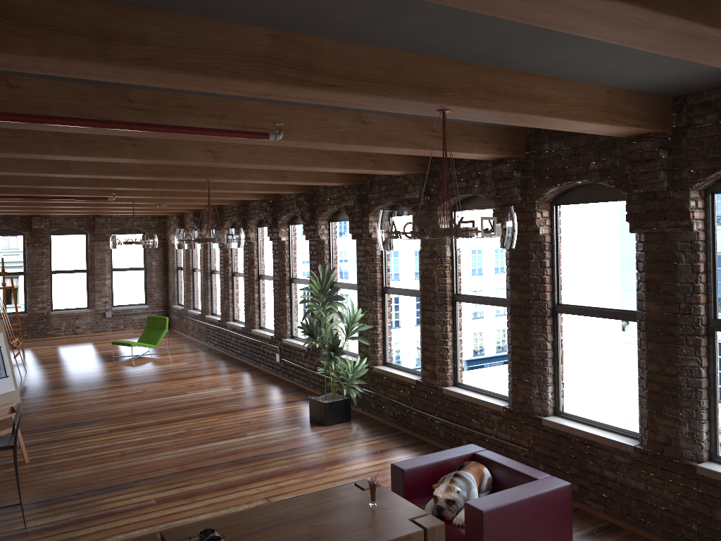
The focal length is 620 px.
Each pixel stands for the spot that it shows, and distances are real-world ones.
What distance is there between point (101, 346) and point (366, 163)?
1056 centimetres

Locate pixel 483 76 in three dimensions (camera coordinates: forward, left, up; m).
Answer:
(3.66, -0.72, 0.97)

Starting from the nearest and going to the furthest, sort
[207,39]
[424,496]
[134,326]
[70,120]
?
[207,39]
[70,120]
[424,496]
[134,326]

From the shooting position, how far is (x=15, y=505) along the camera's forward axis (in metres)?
5.40

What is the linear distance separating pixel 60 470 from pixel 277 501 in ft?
8.47

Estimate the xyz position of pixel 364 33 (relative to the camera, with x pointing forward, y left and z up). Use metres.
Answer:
(3.06, -0.02, 1.02)

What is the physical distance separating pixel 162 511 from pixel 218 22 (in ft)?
14.7

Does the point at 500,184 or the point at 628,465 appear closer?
the point at 628,465

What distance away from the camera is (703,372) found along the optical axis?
4.59m

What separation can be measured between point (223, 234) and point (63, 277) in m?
11.2

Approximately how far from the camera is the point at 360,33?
3.06 metres

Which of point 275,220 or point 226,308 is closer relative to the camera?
point 275,220

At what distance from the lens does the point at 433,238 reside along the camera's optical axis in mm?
3267

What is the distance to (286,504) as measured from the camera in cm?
433

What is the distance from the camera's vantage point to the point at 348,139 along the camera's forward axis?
4.88m

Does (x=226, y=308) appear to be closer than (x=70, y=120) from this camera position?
No

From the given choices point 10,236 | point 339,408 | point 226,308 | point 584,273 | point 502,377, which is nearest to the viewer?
point 584,273

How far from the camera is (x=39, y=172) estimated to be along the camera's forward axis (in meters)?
6.38

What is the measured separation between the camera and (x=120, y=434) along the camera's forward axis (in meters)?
7.81

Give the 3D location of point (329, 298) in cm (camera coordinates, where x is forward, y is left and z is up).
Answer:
(796, 39, -72)

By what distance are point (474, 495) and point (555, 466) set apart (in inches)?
58.8

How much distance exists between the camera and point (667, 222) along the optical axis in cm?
472

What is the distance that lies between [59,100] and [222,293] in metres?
9.99
